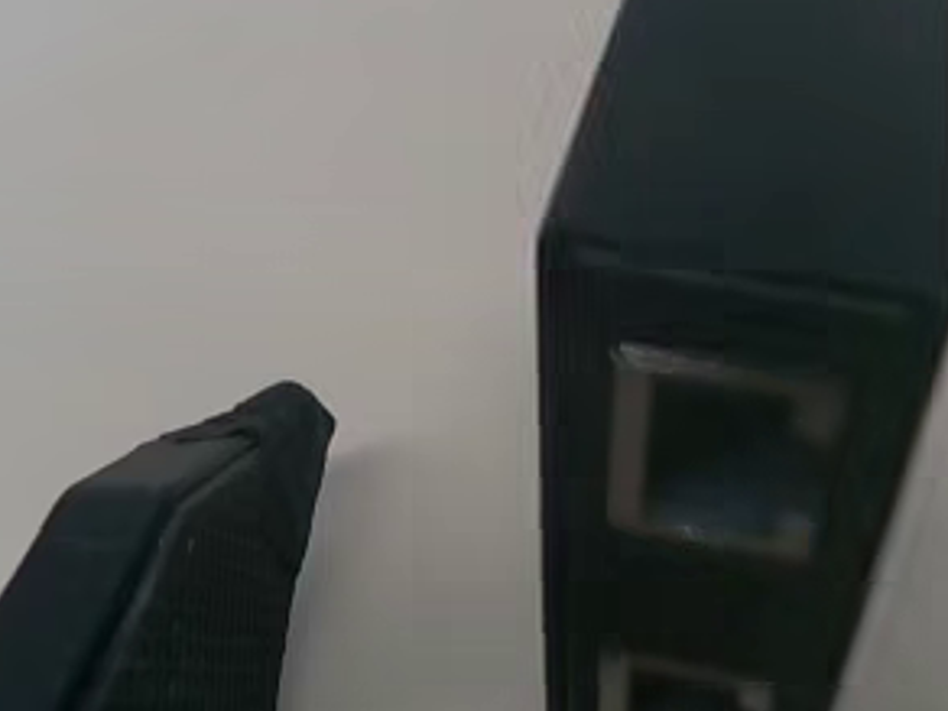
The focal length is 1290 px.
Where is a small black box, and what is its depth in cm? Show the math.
Position in the image: (767, 274)
Edges: (538, 283), (941, 350)
Size in the image = √((941 − 538)² + (350 − 283)²) = 409 px
Physical size ≈ 2.0 cm
Depth = focal length × physical size ÷ size in the image = 1290 × 2.0 ÷ 409 = 6.3 cm
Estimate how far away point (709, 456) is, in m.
0.070
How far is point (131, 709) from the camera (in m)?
0.063
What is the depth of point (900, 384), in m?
0.064
